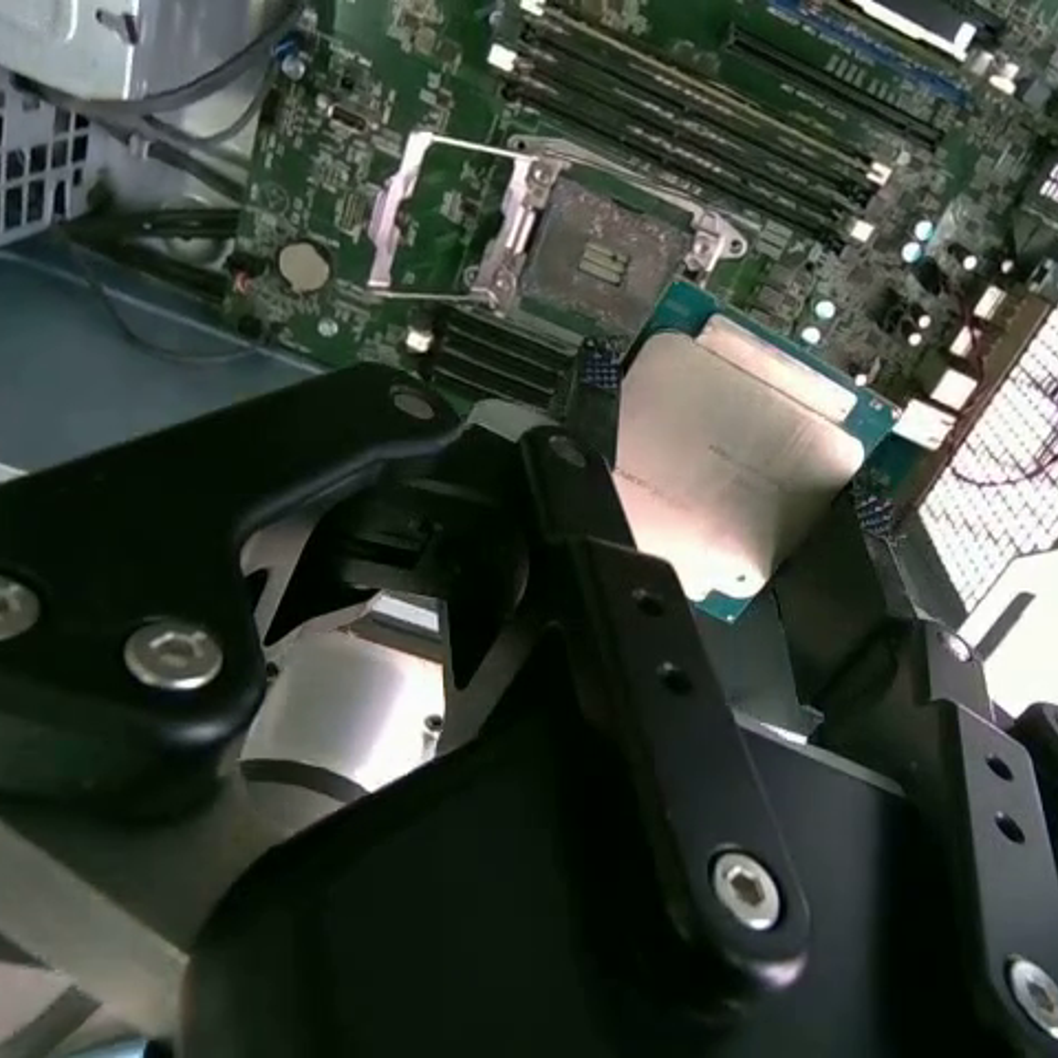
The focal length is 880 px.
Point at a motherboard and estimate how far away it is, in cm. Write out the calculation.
Pixel: (490, 181)
Endpoints: (247, 202), (1017, 202)
Apparent size = 1017 - 247 = 770 px
Actual size ≈ 31.0 cm
Depth = focal length · actual size / apparent size = 880 · 31.0 / 770 = 35.4 cm
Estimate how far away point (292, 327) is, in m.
0.378
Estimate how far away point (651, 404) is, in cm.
14.1
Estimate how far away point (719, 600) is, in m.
0.162
